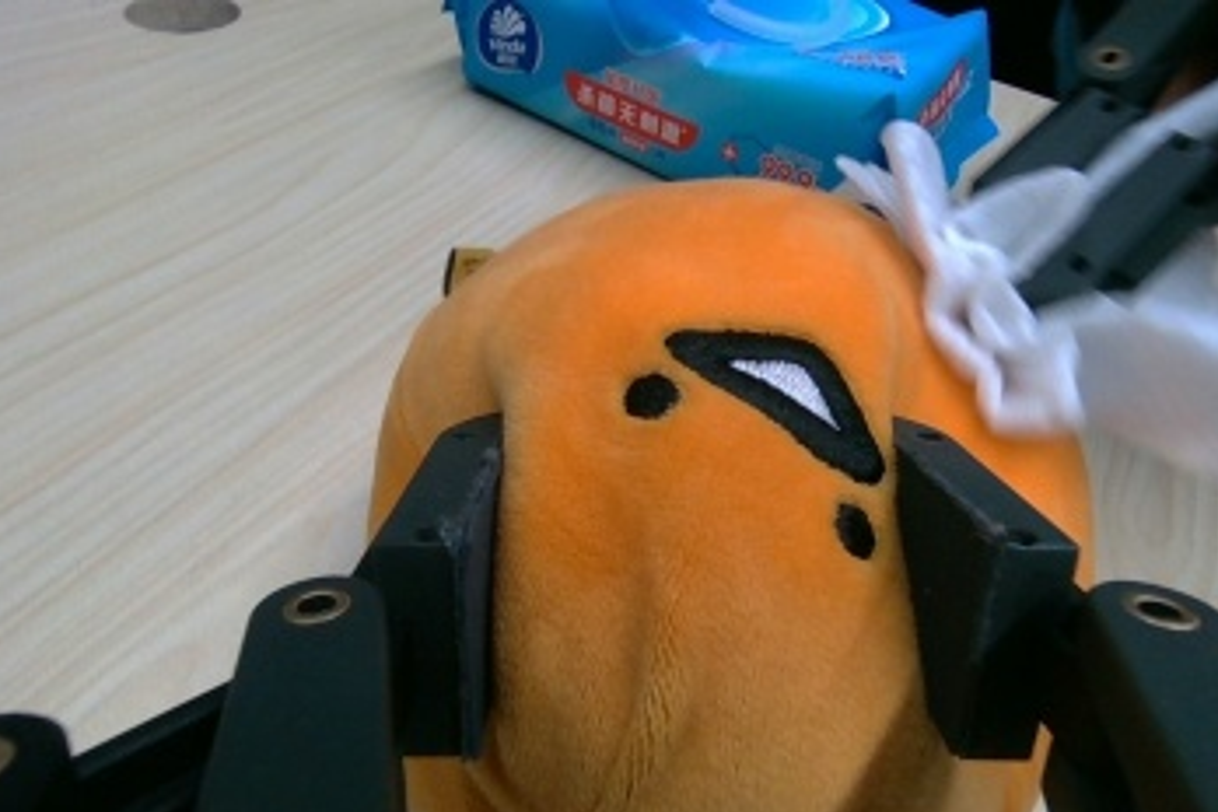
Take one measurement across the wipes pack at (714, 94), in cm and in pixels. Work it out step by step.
Actual span ≈ 20.6 cm
Opposite edges: (488, 94), (988, 94)
Span in pixels = 988 − 488 = 500 px
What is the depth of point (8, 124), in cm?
27.9
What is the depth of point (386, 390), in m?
0.213
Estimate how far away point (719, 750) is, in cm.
7.3
